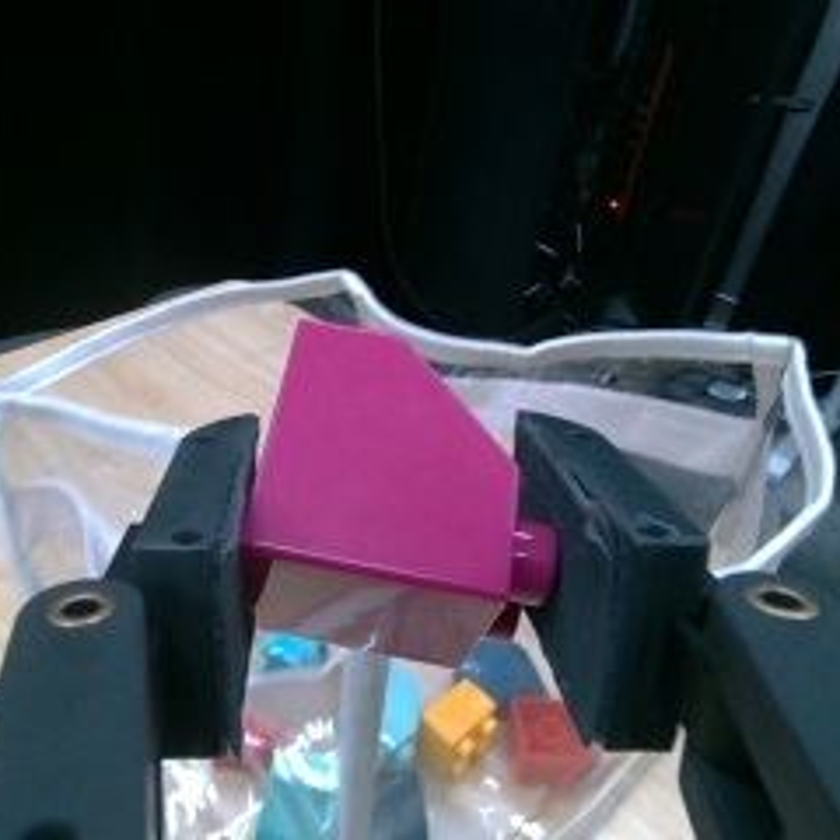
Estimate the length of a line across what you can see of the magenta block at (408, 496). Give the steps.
Physical span ≈ 3.9 cm
Endpoints: (376, 649), (435, 372)
Apparent span = √((435 - 376)² + (649 - 372)²) = 283 px
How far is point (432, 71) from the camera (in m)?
1.539
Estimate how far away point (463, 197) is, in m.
1.616
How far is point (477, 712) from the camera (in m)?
0.343
